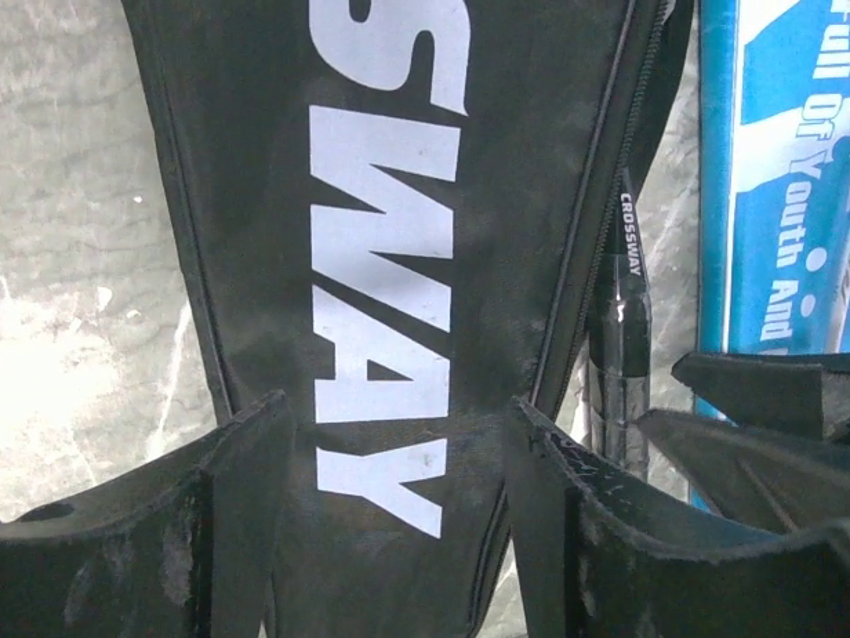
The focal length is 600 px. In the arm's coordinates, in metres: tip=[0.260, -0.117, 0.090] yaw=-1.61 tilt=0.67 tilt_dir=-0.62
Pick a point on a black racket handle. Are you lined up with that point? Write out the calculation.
Black racket handle: at (625, 345)
Where the gripper would land if lowered straight down: (332, 332)
Gap right in the image ≈ 0.123 m
Gap up in the image ≈ -0.019 m
Image right, in the arm's axes = (cos(yaw), sin(yaw)) = (cos(-1.61), sin(-1.61)) = (-0.039, -0.999)
Image up, in the arm's axes = (-sin(yaw), cos(yaw)) = (0.999, -0.039)
Move = gap right × image right + gap up × image up = 0.123 × (-0.039, -0.999) + (-0.019) × (0.999, -0.039) = (-0.024, -0.122) m
Target = tip + move = (0.260, -0.117) + (-0.024, -0.122) = (0.236, -0.239) m
Length of the move = √((-0.024)² + (-0.122)²) = 0.124 m
Lined up (within 0.02 m)? 0.124 ≥ 0.02, so no
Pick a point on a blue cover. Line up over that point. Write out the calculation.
Blue cover: at (803, 180)
Where the gripper would land if lowered straight down: (332, 332)
Gap right in the image ≈ 0.223 m
Gap up in the image ≈ 0.045 m
Image right, in the arm's axes = (cos(yaw), sin(yaw)) = (cos(-1.61), sin(-1.61)) = (-0.039, -0.999)
Image up, in the arm's axes = (-sin(yaw), cos(yaw)) = (0.999, -0.039)
Move = gap right × image right + gap up × image up = 0.223 × (-0.039, -0.999) + 0.045 × (0.999, -0.039) = (0.036, -0.225) m
Target = tip + move = (0.260, -0.117) + (0.036, -0.225) = (0.296, -0.342) m
Length of the move = √(0.036² + (-0.225)²) = 0.228 m
Lined up to begin with (within 0.02 m)? 0.228 ≥ 0.02, so no
